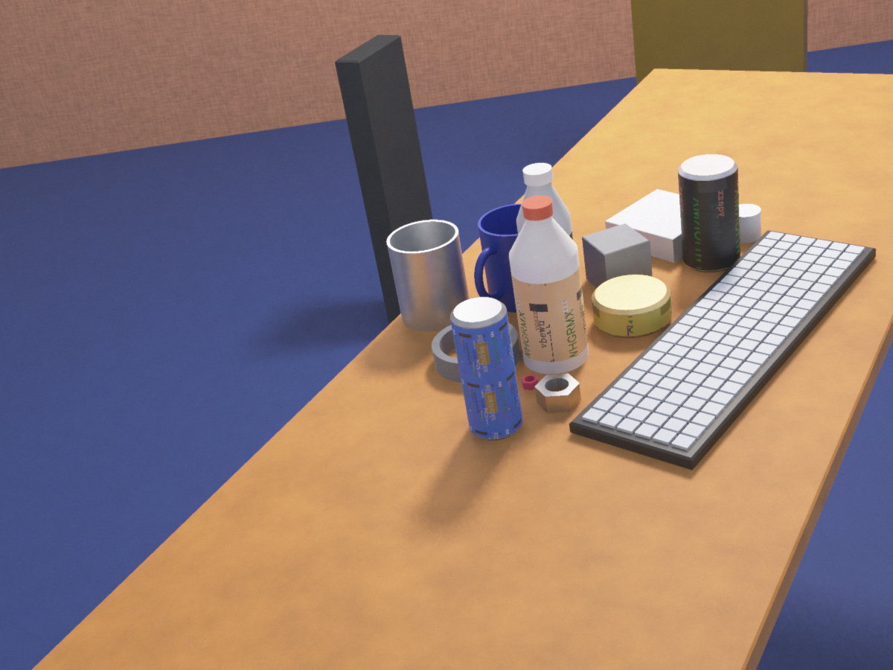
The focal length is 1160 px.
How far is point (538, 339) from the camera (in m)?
1.19
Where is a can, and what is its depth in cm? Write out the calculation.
Location: (487, 368)
Edge pixels: (475, 298), (499, 439)
Size in pixels = sqrt((499 - 475)^2 + (439 - 298)^2) = 143 px
Actual size: about 14.0 cm
Distance = focal length * actual size / size in pixels = 1160 * 14.0 / 143 = 113.6 cm
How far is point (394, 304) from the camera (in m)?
2.96
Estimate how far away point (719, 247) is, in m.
1.32
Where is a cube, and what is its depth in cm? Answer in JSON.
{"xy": [615, 254], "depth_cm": 130.2}
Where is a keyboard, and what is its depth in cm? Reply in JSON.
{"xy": [722, 349], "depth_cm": 117.0}
